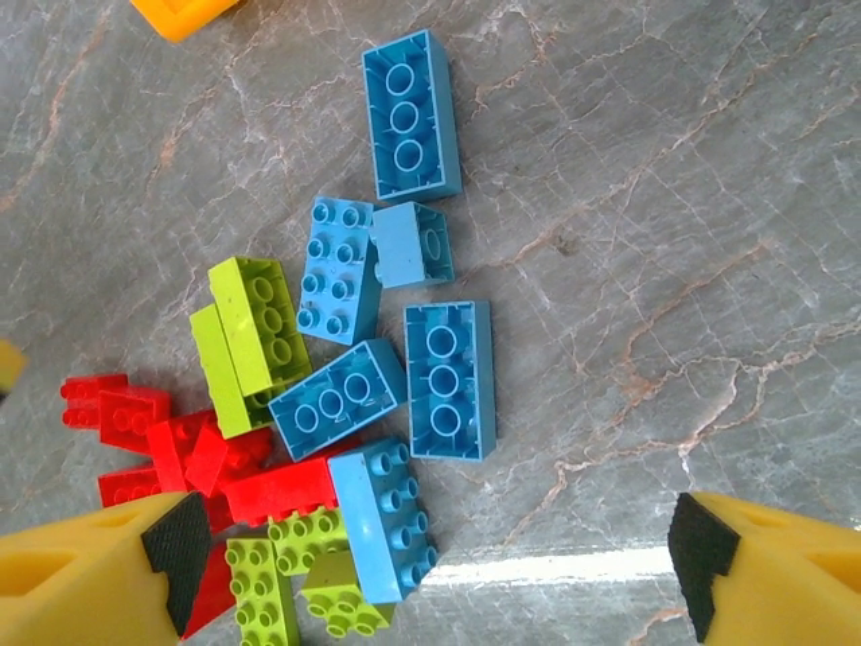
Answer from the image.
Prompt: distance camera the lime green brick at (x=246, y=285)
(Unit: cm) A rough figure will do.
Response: 25

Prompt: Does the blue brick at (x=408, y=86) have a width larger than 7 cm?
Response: No

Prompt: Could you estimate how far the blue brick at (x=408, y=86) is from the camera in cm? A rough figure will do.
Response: 22

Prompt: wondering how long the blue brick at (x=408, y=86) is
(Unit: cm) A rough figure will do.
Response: 7

